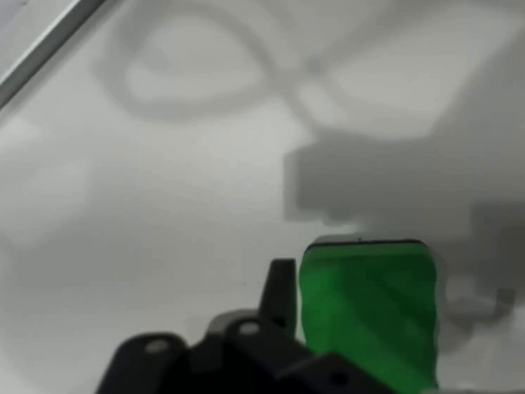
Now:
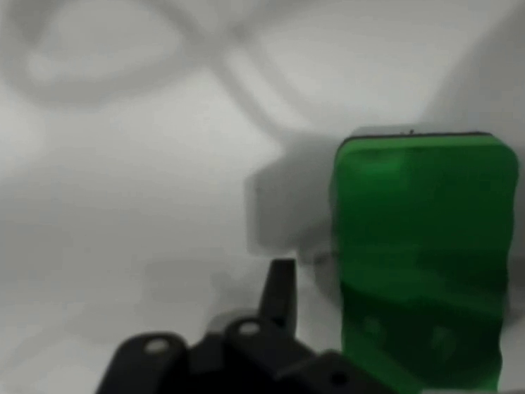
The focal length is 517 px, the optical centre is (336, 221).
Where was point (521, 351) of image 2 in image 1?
out of view
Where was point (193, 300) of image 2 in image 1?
hidden
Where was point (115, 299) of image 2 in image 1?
hidden
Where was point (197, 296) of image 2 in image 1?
hidden
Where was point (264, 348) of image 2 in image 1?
on the gripper
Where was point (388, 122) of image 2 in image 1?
[341, 233]
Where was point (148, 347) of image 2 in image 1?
on the gripper
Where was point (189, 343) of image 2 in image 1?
on the gripper
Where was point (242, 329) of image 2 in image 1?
on the gripper
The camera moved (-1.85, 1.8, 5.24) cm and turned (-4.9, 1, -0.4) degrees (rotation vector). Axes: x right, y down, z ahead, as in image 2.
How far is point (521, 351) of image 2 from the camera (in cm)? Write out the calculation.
In image 1: out of view, so can't triangulate
Depth ~ 19.4 cm
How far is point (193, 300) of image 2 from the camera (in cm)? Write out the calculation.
In image 1: hidden, so can't triangulate
Depth ~ 18.7 cm
